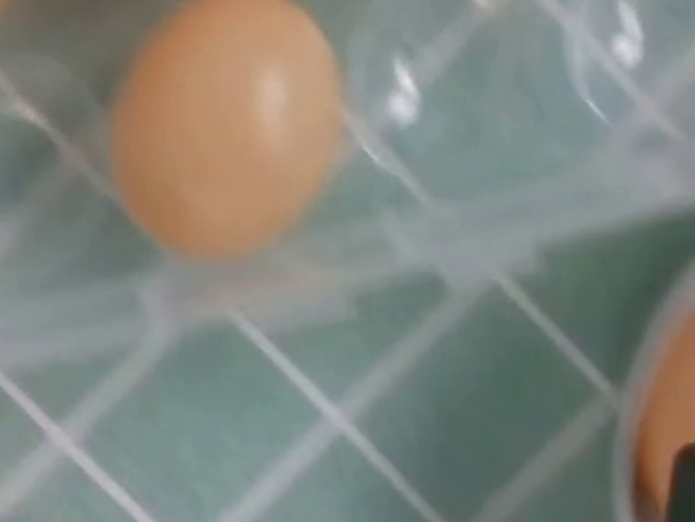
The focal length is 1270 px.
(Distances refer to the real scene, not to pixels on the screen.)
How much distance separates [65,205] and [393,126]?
7.4 centimetres

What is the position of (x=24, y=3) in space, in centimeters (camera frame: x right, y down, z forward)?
(-7.0, -5.6, 27.4)

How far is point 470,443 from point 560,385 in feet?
0.077

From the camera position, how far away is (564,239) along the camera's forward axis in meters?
0.278

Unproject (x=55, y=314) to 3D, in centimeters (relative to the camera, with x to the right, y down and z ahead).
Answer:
(-6.5, 1.2, 28.0)

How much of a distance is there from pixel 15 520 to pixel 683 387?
0.479ft

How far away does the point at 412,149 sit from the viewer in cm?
27.8

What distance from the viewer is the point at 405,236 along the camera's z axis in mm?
279

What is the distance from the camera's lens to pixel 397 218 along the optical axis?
0.279 meters

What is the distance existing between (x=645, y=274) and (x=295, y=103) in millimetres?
92

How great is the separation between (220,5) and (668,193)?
106mm

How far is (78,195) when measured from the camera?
0.914 ft

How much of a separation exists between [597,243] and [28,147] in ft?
0.415

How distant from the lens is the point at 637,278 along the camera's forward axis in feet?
0.910

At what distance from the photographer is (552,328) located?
27.9cm

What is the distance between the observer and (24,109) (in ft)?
0.910

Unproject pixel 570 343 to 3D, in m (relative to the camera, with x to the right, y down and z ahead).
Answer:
(0.049, 0.018, 0.279)

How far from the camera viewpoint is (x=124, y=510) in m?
0.281
